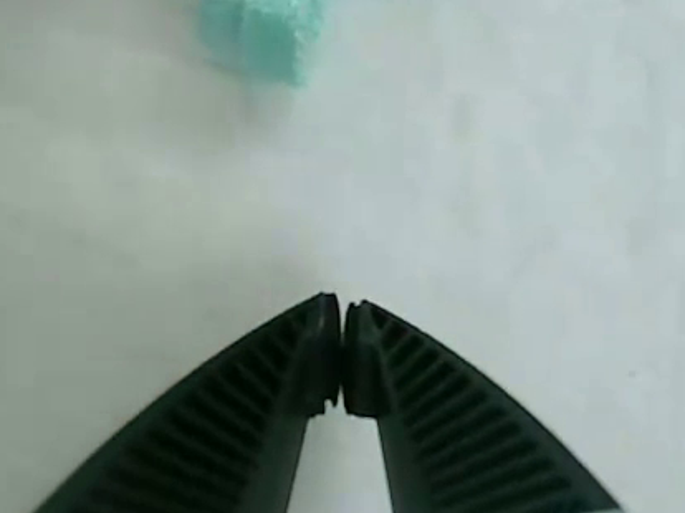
At what distance from the camera does the point at (257,343) appear?
Answer:
That's 12.5 cm.
Which is further into the scene, the point at (662,86) or the point at (394,389)?
Answer:
That would be the point at (662,86).
distance camera the point at (563,85)
Answer:
Somewhere near 17.6 cm.
